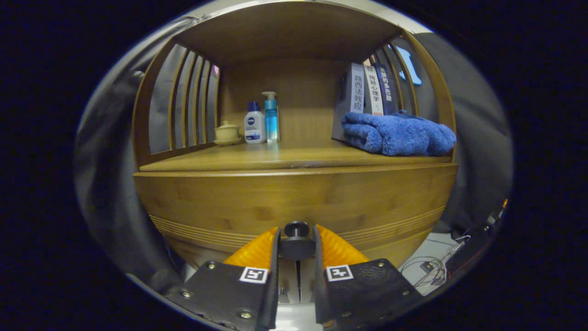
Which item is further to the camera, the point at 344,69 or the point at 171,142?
the point at 344,69

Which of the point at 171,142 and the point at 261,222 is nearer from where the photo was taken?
the point at 261,222

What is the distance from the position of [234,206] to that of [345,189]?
119 mm

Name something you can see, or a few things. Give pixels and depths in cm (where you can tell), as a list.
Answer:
- dark round knob (296, 236)
- white bottle (254, 124): 39.4 cm
- countertop (285, 158): 16.2 cm
- small lidded cup (227, 132): 39.0 cm
- folded blue towel (397, 134): 14.7 cm
- blue pump bottle (271, 117): 40.2 cm

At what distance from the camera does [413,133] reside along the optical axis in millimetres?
143

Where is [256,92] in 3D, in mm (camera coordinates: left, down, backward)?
(145, -317, -445)

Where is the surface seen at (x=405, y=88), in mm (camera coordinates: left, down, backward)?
(-259, -228, -234)

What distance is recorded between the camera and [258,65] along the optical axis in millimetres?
409

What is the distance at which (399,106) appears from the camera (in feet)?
0.912

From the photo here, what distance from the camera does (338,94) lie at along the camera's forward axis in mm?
419

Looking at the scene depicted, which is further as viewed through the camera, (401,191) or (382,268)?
(401,191)

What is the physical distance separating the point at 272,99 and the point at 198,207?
374mm

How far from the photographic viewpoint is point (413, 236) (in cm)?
17.1

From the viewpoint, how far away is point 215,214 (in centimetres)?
15.4

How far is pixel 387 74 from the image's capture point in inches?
10.45

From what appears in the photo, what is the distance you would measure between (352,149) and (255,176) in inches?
6.30

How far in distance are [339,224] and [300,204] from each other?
5.5 centimetres

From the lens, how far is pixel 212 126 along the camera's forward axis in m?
0.431
